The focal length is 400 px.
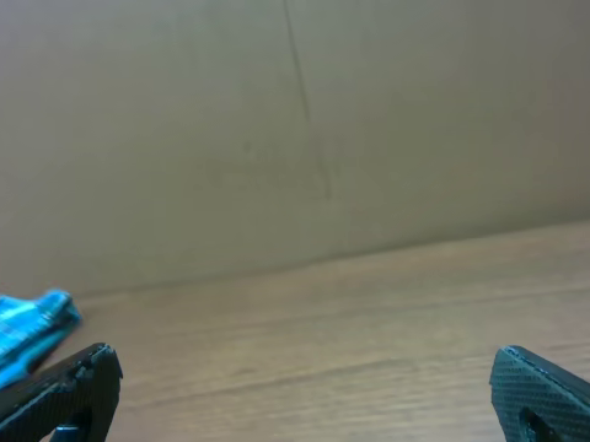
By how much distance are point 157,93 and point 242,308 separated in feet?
1.128

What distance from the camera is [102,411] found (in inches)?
3.50

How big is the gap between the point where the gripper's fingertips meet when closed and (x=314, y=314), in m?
0.440

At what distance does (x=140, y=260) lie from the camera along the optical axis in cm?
74.9

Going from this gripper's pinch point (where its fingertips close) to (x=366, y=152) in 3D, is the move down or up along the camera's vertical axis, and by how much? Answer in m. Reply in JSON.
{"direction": "up", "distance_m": 0.134}

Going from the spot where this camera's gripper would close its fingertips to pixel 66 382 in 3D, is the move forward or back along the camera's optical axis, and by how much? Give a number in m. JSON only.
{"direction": "back", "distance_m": 0.019}

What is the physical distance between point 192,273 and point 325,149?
343mm

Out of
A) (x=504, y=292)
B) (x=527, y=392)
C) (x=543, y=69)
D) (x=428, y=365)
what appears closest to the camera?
(x=527, y=392)

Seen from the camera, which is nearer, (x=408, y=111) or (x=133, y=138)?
(x=408, y=111)

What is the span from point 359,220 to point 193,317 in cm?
29.7

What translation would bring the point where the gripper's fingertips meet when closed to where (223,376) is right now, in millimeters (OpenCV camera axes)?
(-84, 143, 361)

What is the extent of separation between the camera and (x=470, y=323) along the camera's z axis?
42.0 centimetres

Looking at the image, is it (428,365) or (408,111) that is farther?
(408,111)

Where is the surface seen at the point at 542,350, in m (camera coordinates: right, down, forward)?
(0.227, 0.119, 0.357)

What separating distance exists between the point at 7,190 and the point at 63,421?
0.824m

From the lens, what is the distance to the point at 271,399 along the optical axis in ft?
1.311

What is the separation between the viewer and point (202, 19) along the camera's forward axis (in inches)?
21.03

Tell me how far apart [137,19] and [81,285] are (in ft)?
1.725

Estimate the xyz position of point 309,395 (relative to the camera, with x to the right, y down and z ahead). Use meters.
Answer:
(0.014, 0.171, 0.389)

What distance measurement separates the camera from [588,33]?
47.4 cm

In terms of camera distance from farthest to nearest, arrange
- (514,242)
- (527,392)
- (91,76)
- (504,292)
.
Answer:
(91,76) → (514,242) → (504,292) → (527,392)

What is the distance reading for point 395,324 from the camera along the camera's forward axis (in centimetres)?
45.7

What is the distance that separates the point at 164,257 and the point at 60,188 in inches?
8.50

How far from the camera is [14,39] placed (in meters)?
0.601

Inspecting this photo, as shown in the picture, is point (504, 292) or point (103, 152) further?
point (103, 152)

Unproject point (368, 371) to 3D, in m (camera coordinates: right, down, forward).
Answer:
(0.074, 0.151, 0.398)

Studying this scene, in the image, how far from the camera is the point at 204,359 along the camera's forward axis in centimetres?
49.8
